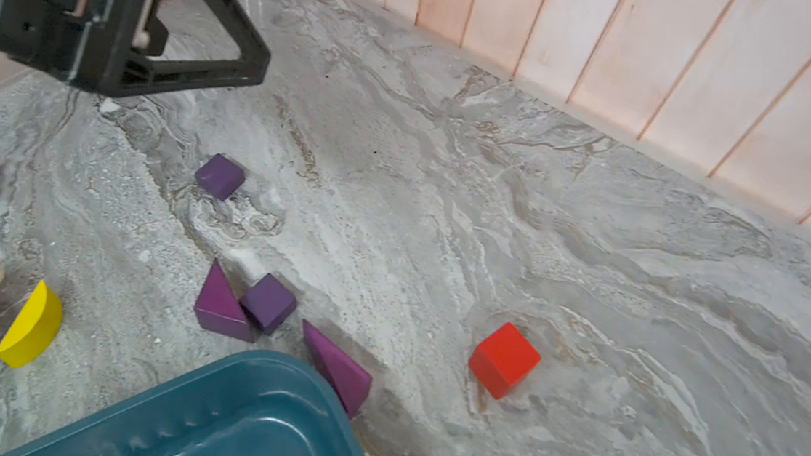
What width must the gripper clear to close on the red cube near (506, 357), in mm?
About 40 mm
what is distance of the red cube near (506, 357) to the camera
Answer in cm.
About 31.7 cm
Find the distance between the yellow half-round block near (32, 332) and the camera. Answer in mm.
About 333 mm
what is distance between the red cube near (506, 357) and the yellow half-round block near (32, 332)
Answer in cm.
About 31.9 cm
